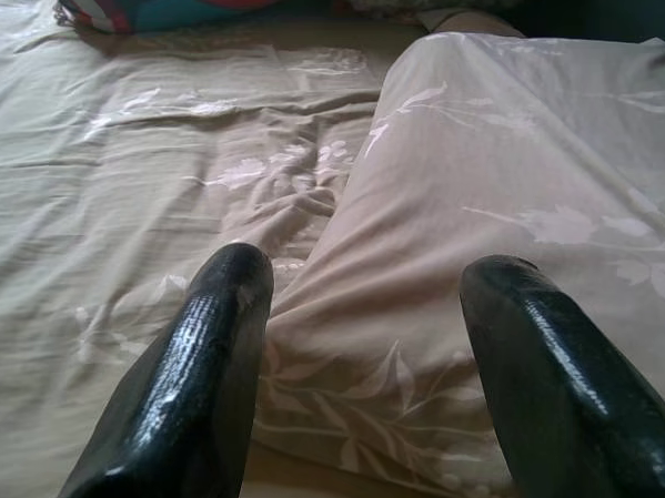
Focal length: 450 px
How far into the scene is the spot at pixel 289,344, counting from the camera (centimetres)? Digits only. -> 28.9
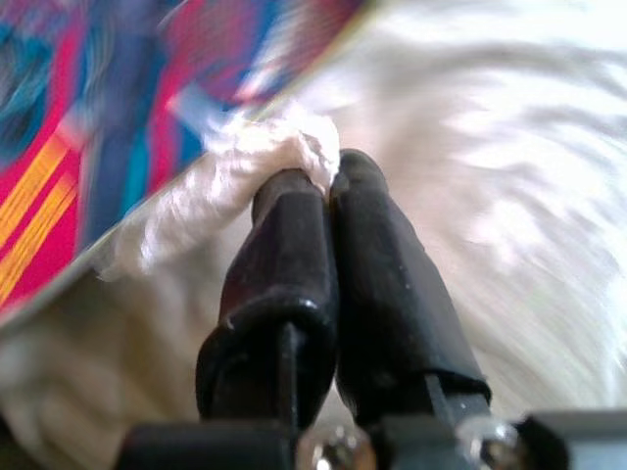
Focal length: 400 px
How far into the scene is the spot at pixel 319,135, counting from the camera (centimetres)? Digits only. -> 8.8
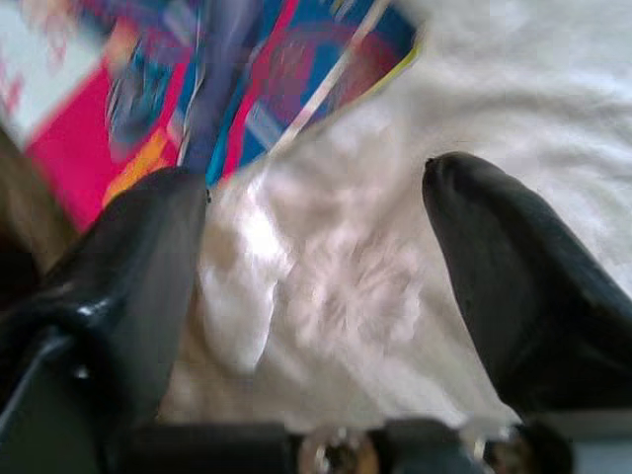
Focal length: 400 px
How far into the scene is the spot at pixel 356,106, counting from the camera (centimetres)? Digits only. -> 16.0
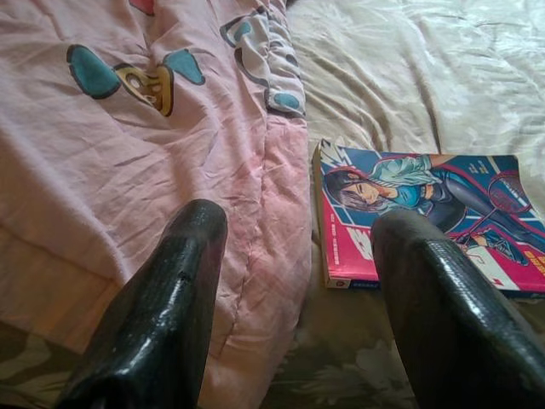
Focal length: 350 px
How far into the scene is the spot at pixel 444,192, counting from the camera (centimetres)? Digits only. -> 33.2
